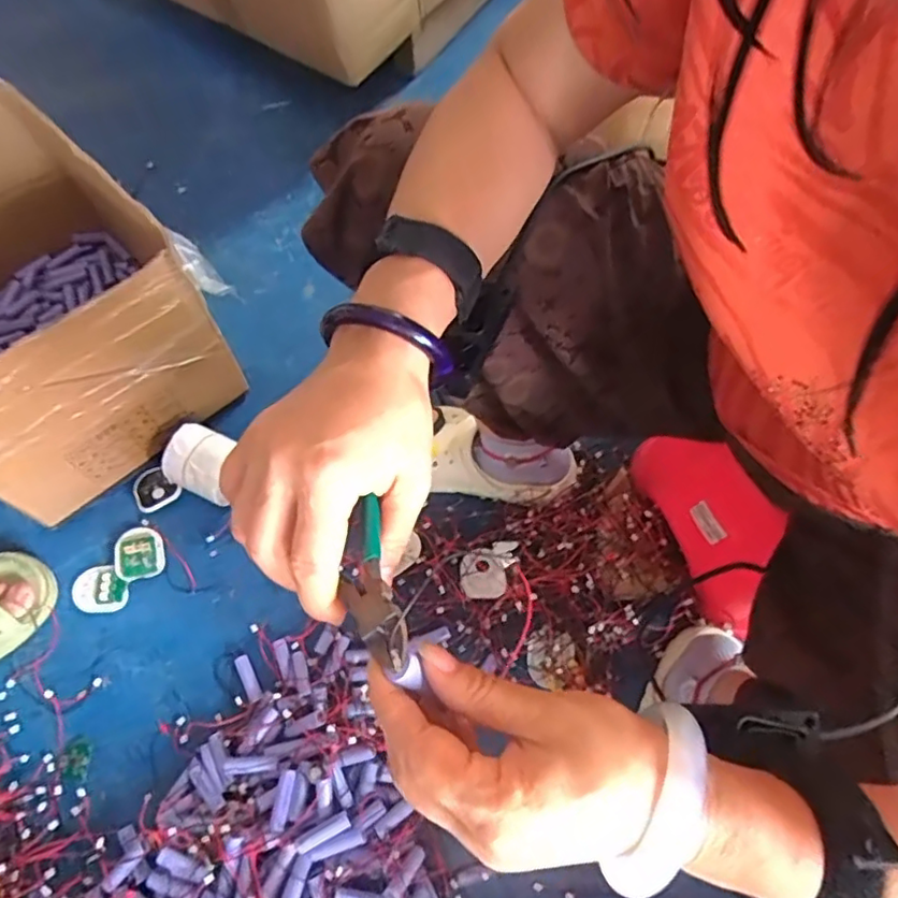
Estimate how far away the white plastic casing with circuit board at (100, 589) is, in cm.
70.9
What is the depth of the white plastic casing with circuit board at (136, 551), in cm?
72.5
